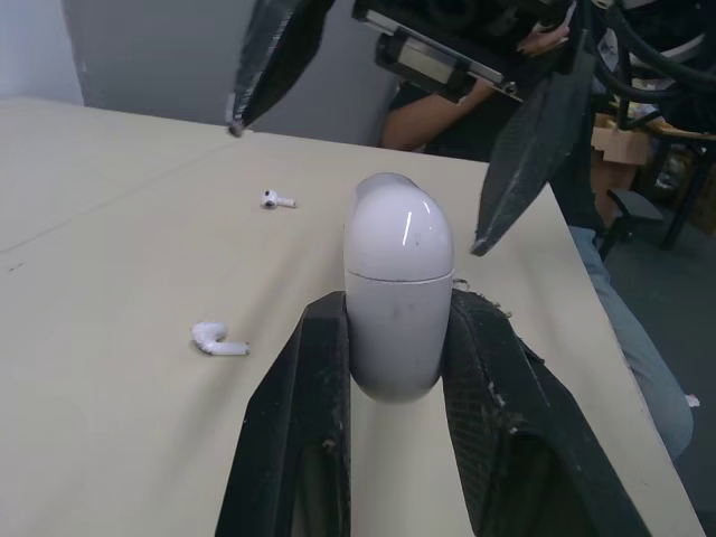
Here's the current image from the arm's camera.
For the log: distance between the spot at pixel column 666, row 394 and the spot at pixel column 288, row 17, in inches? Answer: About 33.9 in.
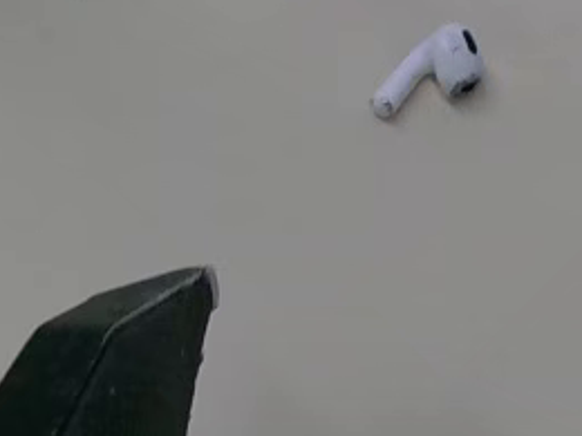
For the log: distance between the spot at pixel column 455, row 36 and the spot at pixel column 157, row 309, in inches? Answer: About 5.8 in.
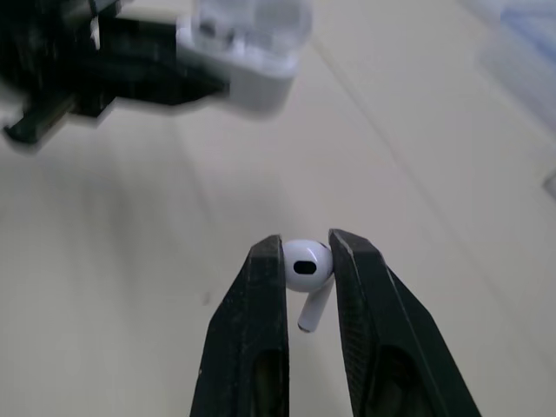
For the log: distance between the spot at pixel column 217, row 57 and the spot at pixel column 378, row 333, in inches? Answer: About 4.9 in.
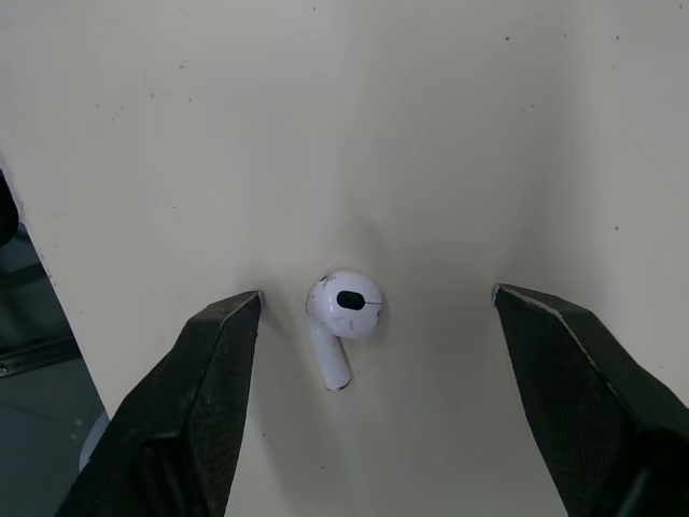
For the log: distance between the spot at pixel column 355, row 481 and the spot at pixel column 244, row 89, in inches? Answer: About 4.2 in.
